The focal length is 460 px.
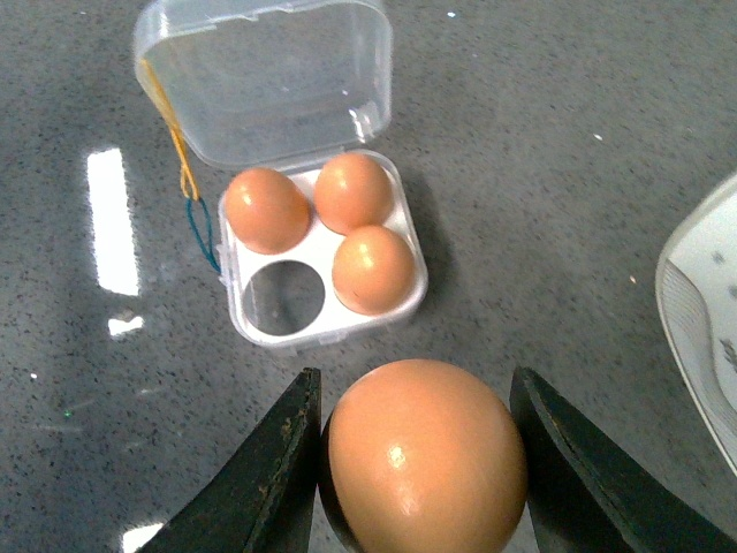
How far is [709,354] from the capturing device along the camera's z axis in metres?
0.204

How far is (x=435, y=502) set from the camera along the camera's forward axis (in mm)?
74

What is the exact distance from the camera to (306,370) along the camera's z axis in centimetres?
9.5

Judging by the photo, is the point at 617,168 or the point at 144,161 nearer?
the point at 617,168

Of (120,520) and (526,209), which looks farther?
(526,209)

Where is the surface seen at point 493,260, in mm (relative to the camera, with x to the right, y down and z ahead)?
(72, -12, 266)

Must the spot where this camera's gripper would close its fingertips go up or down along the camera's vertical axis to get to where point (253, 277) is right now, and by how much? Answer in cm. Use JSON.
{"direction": "up", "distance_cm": 2.5}

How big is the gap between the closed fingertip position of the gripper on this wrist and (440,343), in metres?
0.151

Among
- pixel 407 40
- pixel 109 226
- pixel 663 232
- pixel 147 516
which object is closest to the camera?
pixel 147 516

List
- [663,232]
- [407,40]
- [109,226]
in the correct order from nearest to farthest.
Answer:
[663,232], [109,226], [407,40]

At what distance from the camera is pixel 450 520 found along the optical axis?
0.241 ft

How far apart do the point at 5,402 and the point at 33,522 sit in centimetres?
6.8

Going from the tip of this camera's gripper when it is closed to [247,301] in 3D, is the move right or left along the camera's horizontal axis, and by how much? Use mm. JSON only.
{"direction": "left", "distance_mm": 69}

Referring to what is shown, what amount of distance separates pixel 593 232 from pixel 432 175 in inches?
4.02

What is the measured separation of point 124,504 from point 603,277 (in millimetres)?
279

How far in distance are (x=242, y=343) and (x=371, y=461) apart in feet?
0.619

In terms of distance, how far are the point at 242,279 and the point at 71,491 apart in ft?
0.450

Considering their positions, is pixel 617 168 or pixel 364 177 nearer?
pixel 364 177

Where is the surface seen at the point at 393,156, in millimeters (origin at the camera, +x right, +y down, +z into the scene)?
(16, -82, 299)

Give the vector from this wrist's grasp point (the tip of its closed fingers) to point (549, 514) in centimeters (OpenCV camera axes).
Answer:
(2.3, 1.8, -2.2)

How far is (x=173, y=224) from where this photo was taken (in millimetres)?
286

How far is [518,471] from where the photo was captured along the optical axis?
81 mm

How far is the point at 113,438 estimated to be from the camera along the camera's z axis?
239 mm

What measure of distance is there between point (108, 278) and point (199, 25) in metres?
0.174

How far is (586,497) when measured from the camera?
68mm

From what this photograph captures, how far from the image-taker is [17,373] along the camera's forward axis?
25.6 cm

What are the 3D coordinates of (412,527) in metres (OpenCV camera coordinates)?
(0.007, 0.040, 0.074)
